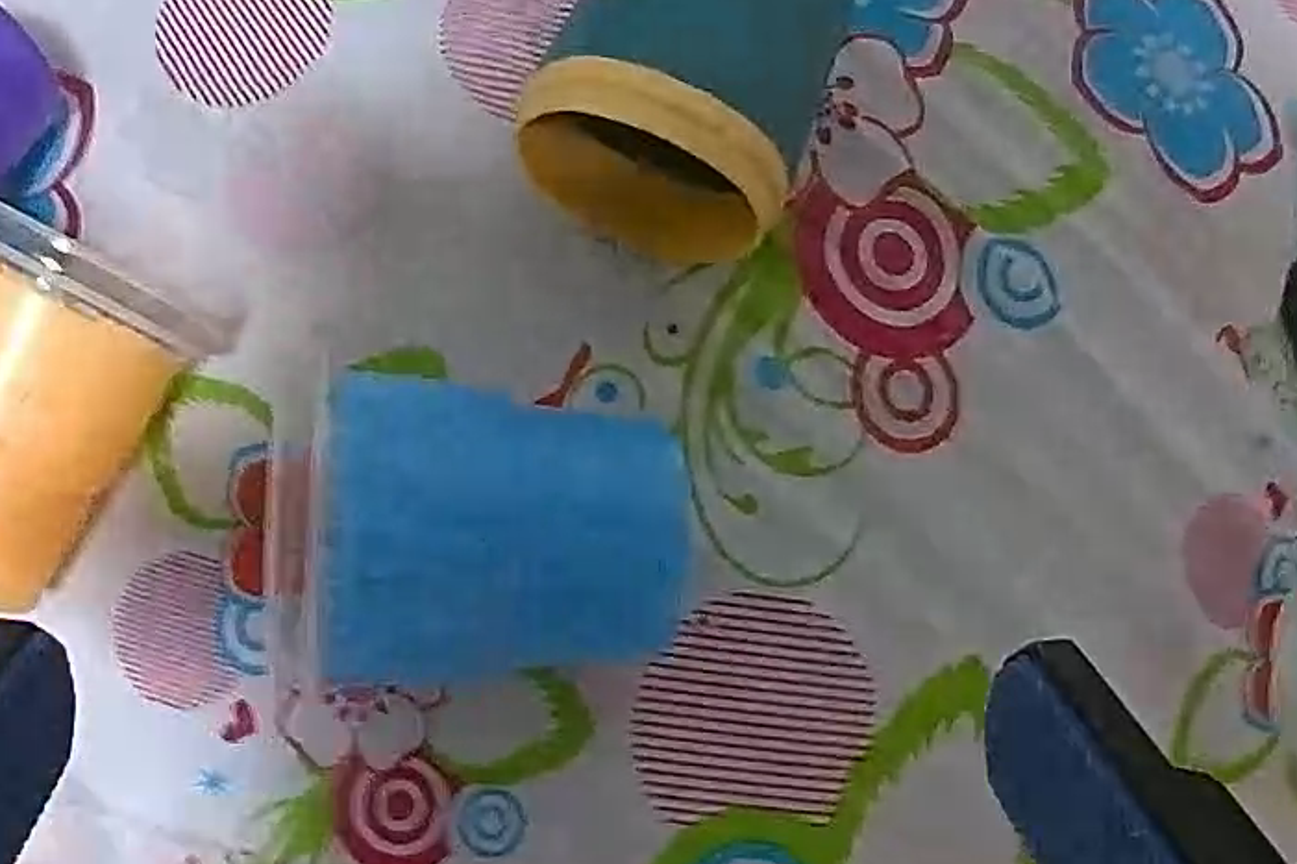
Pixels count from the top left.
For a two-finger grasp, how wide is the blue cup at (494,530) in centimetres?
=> about 7.5 cm
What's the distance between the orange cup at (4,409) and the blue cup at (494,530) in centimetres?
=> about 10.6 cm
